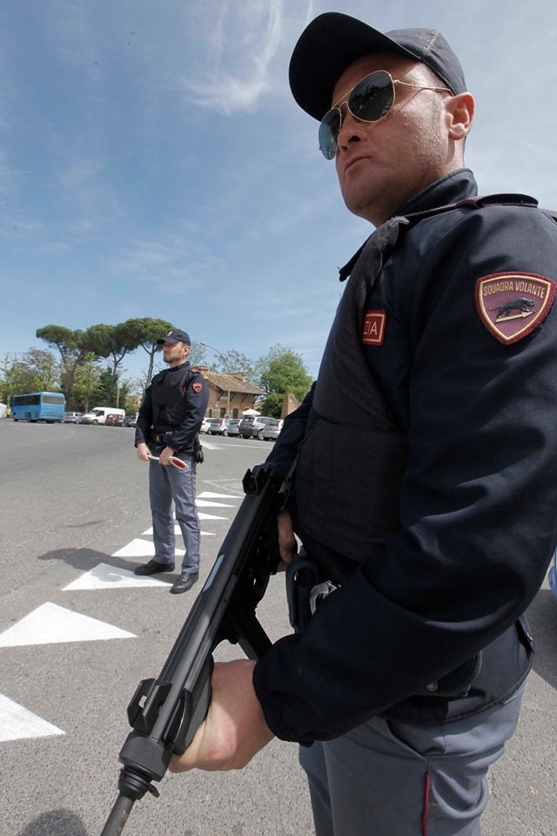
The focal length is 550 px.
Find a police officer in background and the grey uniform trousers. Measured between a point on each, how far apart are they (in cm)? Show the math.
Police officer in background: pixel (169, 441), depth ~ 364.3 cm
Grey uniform trousers: pixel (184, 508), depth ~ 363.0 cm
Difference across the image ~ 45.0 cm
Depth difference = 364.3 - 363.0 = 1.3 cm
Total distance = sqrt(difference across the image**2 + depth difference**2) = sqrt(45.0**2 + 1.3**2) = 45.0 cm
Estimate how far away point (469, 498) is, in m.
0.756
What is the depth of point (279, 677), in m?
0.842
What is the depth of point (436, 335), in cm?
83.1
